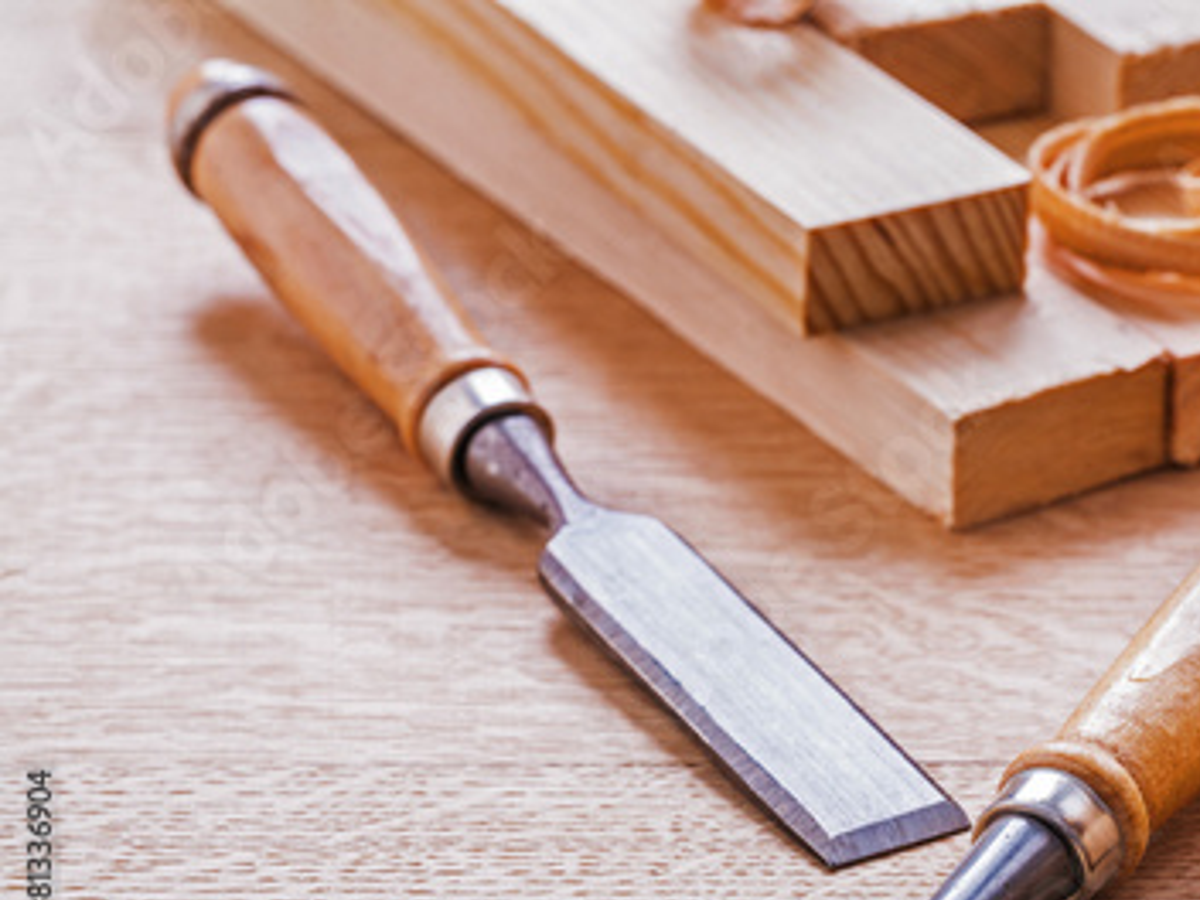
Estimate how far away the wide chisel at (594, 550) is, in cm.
97.7
